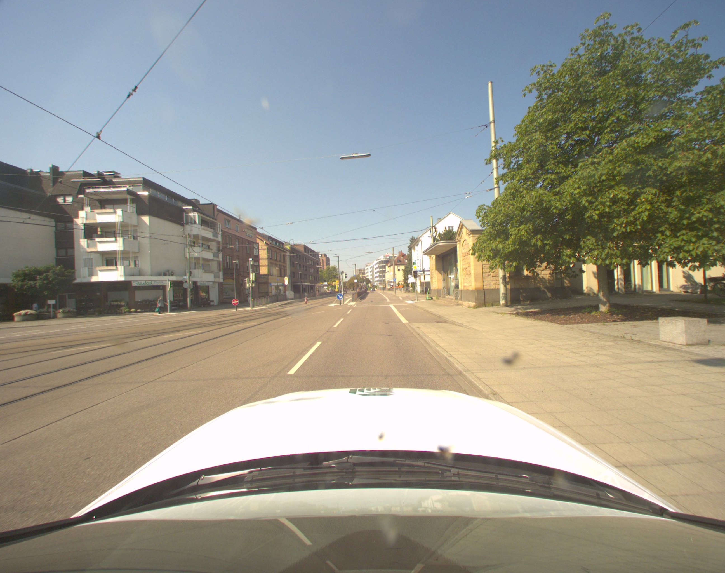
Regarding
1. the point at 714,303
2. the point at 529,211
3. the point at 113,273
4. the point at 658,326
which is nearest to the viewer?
the point at 658,326

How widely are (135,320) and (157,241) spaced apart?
38.3ft

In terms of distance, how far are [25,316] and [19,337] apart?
1485 centimetres

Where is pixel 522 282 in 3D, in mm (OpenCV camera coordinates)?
(8910, -142, 15636)

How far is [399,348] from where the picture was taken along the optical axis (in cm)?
696

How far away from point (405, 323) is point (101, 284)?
33479mm

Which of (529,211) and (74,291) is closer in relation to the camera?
(529,211)

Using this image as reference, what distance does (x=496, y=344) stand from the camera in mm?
6719

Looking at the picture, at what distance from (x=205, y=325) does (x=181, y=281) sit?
66.3ft

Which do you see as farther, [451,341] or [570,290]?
[570,290]

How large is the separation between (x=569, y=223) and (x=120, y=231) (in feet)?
124

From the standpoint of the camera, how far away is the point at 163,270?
30.0m

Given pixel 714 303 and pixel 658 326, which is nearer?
pixel 658 326

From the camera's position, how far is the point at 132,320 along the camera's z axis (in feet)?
70.6

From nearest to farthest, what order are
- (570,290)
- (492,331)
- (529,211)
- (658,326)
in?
(658,326) < (492,331) < (529,211) < (570,290)

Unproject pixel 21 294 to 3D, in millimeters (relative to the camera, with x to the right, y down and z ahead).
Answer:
(-32646, 894, 25568)

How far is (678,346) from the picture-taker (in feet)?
17.7

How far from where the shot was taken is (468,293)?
16812 mm

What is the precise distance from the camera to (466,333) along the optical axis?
8.40m

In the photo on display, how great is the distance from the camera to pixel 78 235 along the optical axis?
28.3 metres

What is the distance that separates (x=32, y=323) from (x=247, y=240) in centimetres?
3183

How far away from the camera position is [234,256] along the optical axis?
150 ft

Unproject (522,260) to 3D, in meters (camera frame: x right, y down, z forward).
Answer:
(5.69, -0.88, 9.92)
